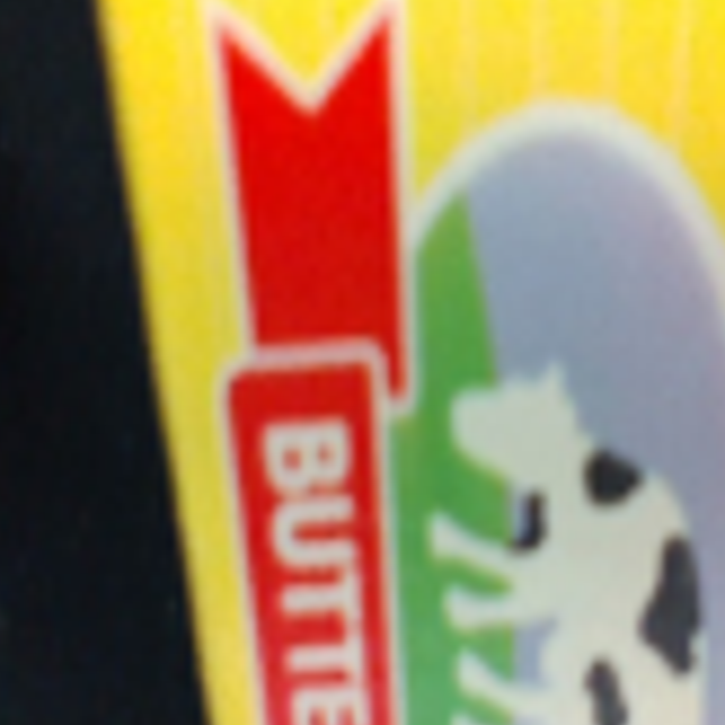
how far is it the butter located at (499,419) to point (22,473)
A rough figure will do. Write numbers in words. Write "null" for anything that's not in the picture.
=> forty-four millimetres
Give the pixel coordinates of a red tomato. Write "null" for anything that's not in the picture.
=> null
